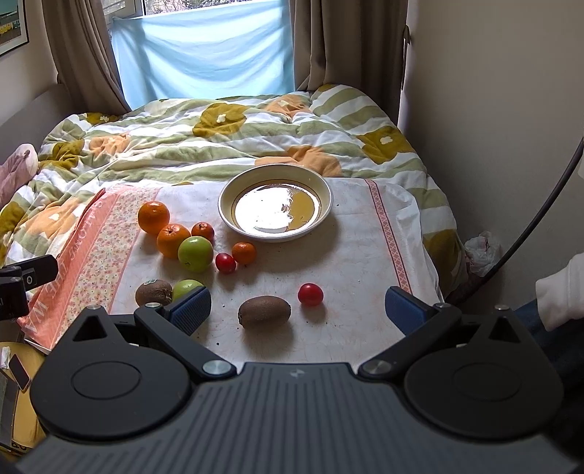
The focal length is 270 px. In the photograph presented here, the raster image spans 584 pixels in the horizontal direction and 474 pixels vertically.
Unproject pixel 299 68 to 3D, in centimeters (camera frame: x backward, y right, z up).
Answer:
(-130.3, 2.3, 84.5)

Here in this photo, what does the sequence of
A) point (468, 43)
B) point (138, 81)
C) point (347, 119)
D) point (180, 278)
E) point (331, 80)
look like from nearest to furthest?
point (180, 278), point (468, 43), point (347, 119), point (331, 80), point (138, 81)

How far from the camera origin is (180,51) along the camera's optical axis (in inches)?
51.99

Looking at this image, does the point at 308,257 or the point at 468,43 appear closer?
the point at 308,257

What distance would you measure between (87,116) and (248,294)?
162.4cm

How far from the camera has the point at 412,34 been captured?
42.20 inches

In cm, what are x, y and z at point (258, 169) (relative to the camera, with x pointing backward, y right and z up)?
(-53.5, -7.4, 10.9)

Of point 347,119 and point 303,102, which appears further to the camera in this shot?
point 303,102

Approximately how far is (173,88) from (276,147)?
42.05 inches

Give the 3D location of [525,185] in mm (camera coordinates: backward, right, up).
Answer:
(-576, 672, 114)

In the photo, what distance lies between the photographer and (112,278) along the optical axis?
38.7 cm

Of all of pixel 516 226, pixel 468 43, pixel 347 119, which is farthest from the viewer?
pixel 347 119

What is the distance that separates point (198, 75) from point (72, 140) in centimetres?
86.1

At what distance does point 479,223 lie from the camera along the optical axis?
0.835 meters

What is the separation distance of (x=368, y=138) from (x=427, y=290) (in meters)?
0.843

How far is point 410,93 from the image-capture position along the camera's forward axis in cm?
126.1

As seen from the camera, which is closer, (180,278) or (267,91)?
(180,278)

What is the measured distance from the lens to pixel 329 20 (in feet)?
3.362

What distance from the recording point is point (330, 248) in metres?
0.434

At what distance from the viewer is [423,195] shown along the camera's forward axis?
0.740 m

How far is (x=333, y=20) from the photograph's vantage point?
1027 mm

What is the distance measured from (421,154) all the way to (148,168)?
4.173ft

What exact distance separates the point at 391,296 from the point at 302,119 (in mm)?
1056
